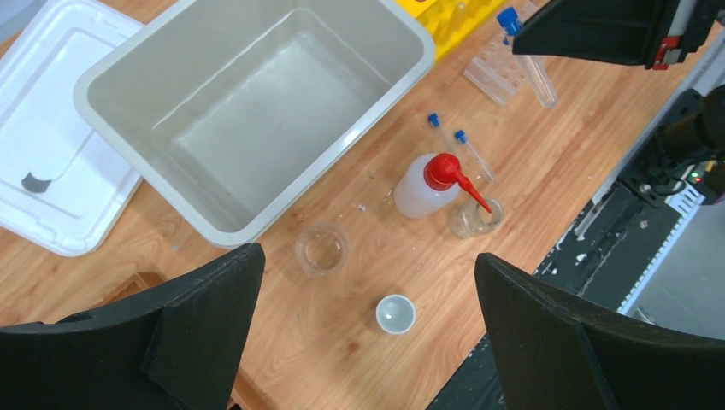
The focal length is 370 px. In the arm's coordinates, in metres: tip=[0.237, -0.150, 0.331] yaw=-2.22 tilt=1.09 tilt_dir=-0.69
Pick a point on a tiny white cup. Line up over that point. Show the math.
Tiny white cup: at (396, 307)
Spot straight below the gripper: (348, 278)
Gap right in the picture ≈ 0.057 m
Gap up in the picture ≈ -0.034 m
Picture right, in the arm's axes = (cos(yaw), sin(yaw)) = (cos(-2.22), sin(-2.22)) = (-0.605, -0.797)
Picture up, in the arm's axes = (-sin(yaw), cos(yaw)) = (0.797, -0.605)
Move = gap right · picture right + gap up · picture up = 0.057 · (-0.605, -0.797) + (-0.034) · (0.797, -0.605) = (-0.062, -0.025) m
Goal = tip + move = (0.237, -0.150) + (-0.062, -0.025) = (0.175, -0.175) m
Distance to move = √((-0.062)² + (-0.025)²) = 0.067 m
Already lined up (within 0.02 m)? 0.067 ≥ 0.02, so no
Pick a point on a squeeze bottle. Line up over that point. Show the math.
Squeeze bottle: at (427, 188)
Spot straight below the gripper: (348, 278)
Gap right in the picture ≈ 0.074 m
Gap up in the picture ≈ 0.088 m
Picture right, in the arm's axes = (cos(yaw), sin(yaw)) = (cos(-2.22), sin(-2.22)) = (-0.605, -0.797)
Picture up, in the arm's axes = (-sin(yaw), cos(yaw)) = (0.797, -0.605)
Move = gap right · picture right + gap up · picture up = 0.074 · (-0.605, -0.797) + 0.088 · (0.797, -0.605) = (0.025, -0.112) m
Goal = tip + move = (0.237, -0.150) + (0.025, -0.112) = (0.262, -0.262) m
Distance to move = √(0.025² + (-0.112)²) = 0.115 m
Already lined up (within 0.02 m)? 0.115 ≥ 0.02, so no
